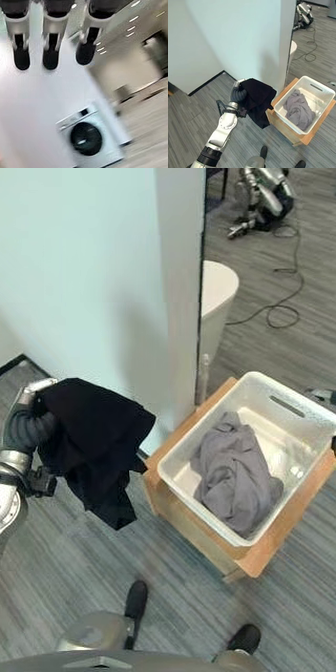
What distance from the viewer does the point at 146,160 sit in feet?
6.76

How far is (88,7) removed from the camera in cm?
11.8

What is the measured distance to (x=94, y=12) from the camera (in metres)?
0.12

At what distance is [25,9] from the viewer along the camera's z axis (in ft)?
0.42

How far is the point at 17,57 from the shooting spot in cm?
17.7
